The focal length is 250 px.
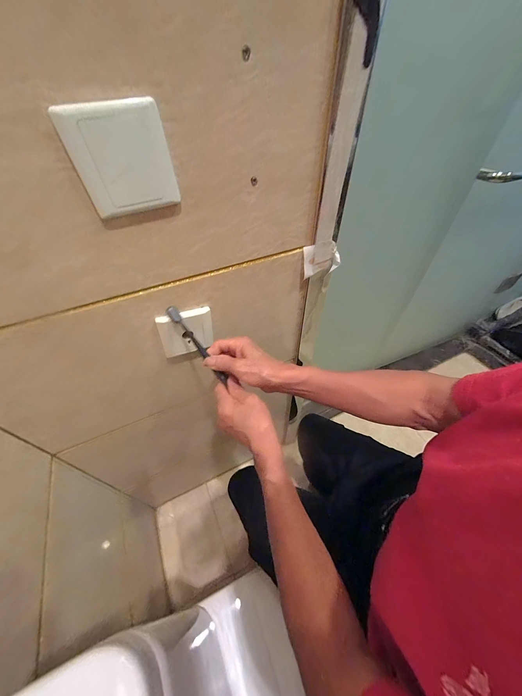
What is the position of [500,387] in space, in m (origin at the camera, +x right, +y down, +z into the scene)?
(0.230, 0.038, 0.243)

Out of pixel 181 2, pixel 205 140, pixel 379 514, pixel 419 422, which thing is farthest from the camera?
pixel 379 514

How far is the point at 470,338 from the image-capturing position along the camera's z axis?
1.190 m

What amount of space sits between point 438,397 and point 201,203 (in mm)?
374

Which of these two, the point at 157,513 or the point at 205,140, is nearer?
the point at 205,140

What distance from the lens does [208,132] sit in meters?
0.254

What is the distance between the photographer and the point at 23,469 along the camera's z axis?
0.393 m

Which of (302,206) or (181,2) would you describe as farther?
(302,206)

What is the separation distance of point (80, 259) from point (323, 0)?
1.086 ft

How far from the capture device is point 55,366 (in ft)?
1.170

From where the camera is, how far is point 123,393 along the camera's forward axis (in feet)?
1.481

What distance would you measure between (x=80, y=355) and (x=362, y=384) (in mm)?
399

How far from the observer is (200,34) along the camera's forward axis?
209mm

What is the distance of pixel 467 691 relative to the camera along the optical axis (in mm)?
149

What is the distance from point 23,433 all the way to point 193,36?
0.543m

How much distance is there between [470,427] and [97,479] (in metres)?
0.706

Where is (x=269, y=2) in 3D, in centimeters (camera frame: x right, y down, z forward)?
(0.7, -29.3, 21.5)

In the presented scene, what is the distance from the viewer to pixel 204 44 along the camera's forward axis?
0.701ft

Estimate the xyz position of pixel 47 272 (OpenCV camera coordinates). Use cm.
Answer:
(-22.6, -8.1, 26.9)

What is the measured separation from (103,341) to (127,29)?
312mm

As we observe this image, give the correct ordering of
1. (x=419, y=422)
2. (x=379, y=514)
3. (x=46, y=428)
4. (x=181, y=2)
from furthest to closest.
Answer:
(x=46, y=428) → (x=379, y=514) → (x=419, y=422) → (x=181, y=2)

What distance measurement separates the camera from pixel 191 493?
879 millimetres
